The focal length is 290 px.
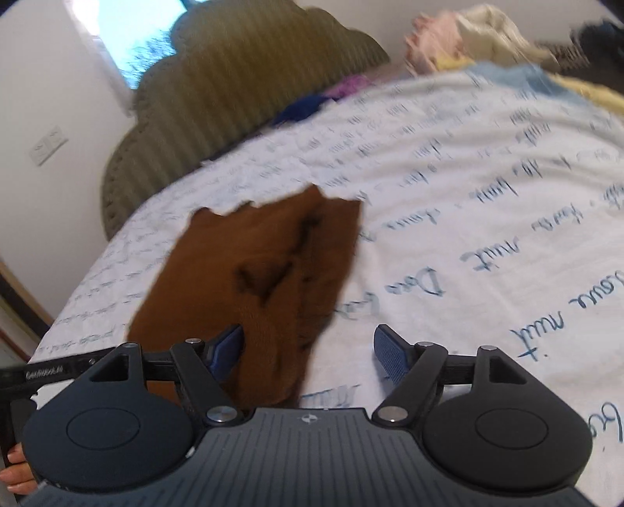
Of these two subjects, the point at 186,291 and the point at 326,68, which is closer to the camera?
the point at 186,291

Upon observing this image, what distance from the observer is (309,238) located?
236 millimetres

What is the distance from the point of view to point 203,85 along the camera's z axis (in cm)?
107.4

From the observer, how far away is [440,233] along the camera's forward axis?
203 millimetres

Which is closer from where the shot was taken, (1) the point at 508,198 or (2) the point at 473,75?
(1) the point at 508,198

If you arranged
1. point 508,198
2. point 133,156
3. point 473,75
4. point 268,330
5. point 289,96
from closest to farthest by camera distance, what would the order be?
point 268,330, point 508,198, point 473,75, point 133,156, point 289,96

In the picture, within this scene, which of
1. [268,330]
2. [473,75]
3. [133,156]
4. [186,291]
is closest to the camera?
[268,330]

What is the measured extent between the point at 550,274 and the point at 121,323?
0.452 meters

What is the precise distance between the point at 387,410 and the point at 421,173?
0.859 feet

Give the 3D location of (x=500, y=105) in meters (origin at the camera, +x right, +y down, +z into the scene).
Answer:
(0.249, -0.200, 0.274)

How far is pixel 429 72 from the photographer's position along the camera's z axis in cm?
62.0

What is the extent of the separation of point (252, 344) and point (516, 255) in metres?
0.171

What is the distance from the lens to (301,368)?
0.164 m

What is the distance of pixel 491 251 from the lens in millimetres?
166

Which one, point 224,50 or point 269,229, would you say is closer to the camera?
point 269,229

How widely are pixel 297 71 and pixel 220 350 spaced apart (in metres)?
1.634

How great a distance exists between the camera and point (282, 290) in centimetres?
18.8

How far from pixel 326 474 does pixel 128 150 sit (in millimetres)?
1274

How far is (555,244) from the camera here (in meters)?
0.137

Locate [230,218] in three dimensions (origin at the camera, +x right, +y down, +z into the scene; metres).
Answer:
(-0.103, -0.056, 0.374)

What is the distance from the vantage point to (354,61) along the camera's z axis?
5.148ft

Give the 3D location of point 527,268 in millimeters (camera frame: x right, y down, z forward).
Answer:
(136, 5, 142)

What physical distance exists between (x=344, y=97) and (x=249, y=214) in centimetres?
83.7
